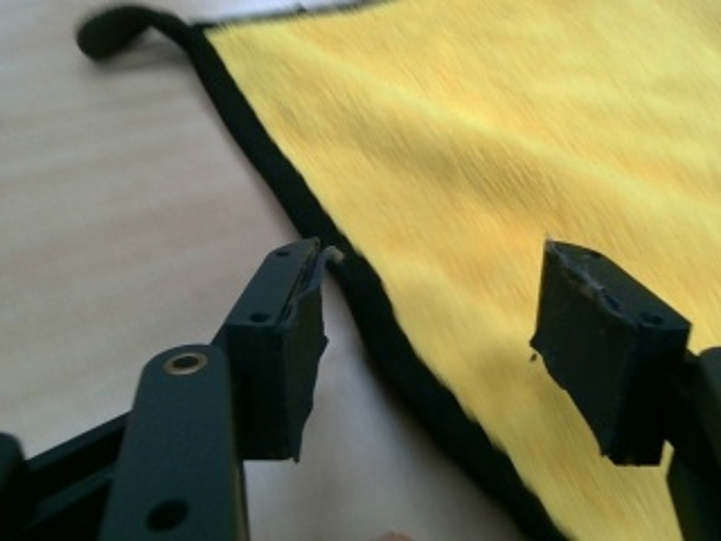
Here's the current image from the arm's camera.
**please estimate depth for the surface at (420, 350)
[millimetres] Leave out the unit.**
126

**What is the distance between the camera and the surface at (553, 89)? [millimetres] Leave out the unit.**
181

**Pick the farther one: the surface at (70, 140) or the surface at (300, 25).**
surface at (300, 25)

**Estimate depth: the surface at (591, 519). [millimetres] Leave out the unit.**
88

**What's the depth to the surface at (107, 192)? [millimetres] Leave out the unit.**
154

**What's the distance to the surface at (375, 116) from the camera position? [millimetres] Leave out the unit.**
170

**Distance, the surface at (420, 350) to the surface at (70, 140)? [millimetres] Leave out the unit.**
134

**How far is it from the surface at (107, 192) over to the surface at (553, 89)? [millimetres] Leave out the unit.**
160

